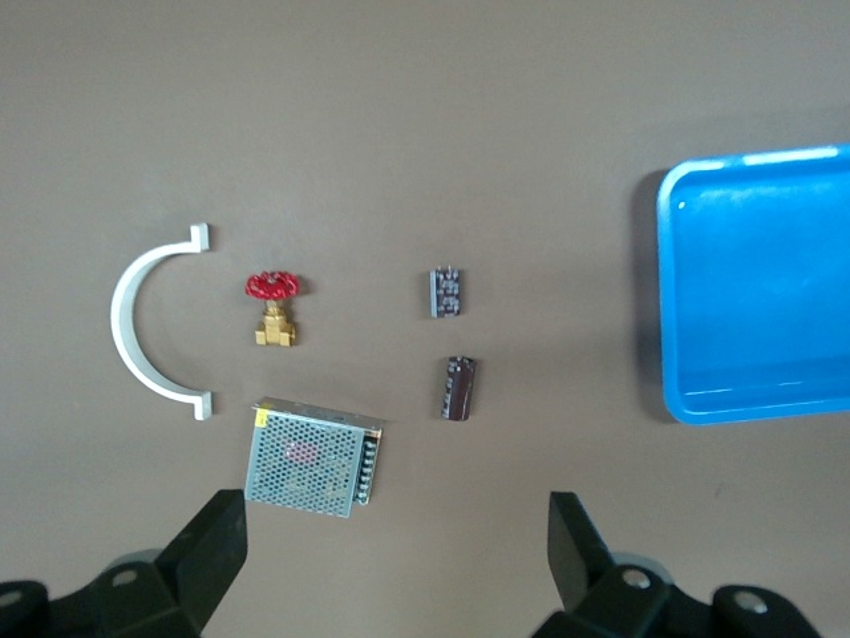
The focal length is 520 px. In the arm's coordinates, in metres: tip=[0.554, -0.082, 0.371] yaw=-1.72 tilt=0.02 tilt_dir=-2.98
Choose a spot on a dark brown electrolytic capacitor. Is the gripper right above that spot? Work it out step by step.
Dark brown electrolytic capacitor: at (461, 366)
Where the gripper would land: (418, 346)
Error right in the picture ~ 0.044 m
Error up in the picture ~ -0.017 m
Picture right, in the arm's axes = (cos(yaw), sin(yaw)) = (cos(-1.72), sin(-1.72)) = (-0.149, -0.989)
Picture up, in the arm's axes = (-sin(yaw), cos(yaw)) = (0.989, -0.149)
Move = error right * picture right + error up * picture up = 0.044 * (-0.149, -0.989) + (-0.017) * (0.989, -0.149) = (-0.023, -0.041) m
New position = tip + move = (0.554, -0.082) + (-0.023, -0.041) = (0.531, -0.123) m
Length of the move = sqrt((-0.023)**2 + (-0.041)**2) = 0.047 m
Lined up (within 0.02 m)? 0.047 >= 0.02, so no
